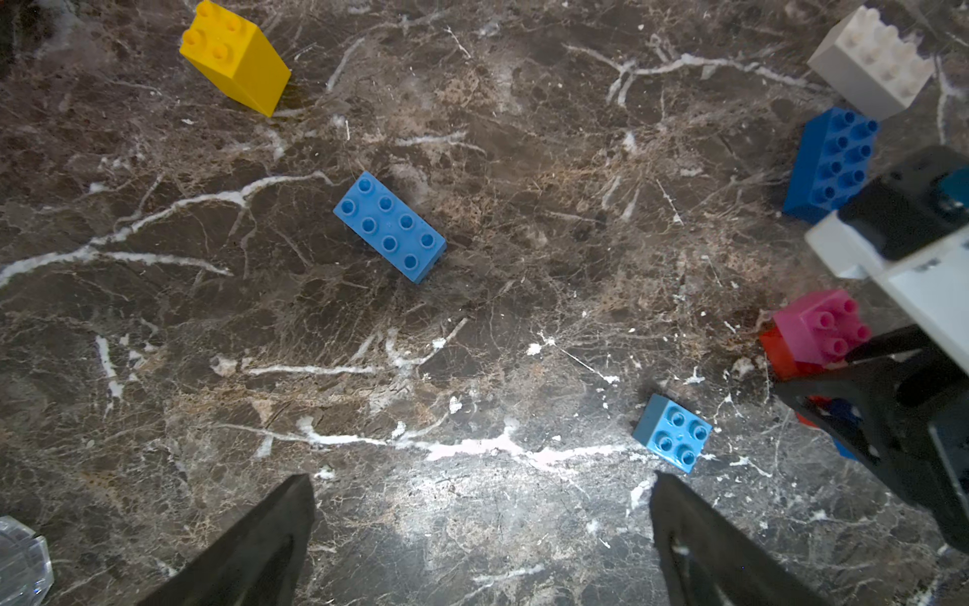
Question: Tell me if the pink brick located at 822,329 is on the right or left side of the gripper as shown in the photo.
Answer: right

Question: Seen in the photo, is the pink brick located at 822,329 positioned left or right of the small blue brick located at 375,213?
Answer: right

Question: If the yellow brick located at 227,47 stays put, which way does the pink brick located at 822,329 go to reach it, right or left?
Answer: left

Question: So if the pink brick located at 822,329 were to go to where the white brick located at 869,66 is, what's that move in the camera's left/right, up/down and forward/back?
Answer: right: 0.060m, up: 0.160m, forward: 0.029m

Question: Ignoring horizontal offset, is the pink brick located at 822,329 down or up from the yellow brick located at 227,47 in the frame?
Answer: down

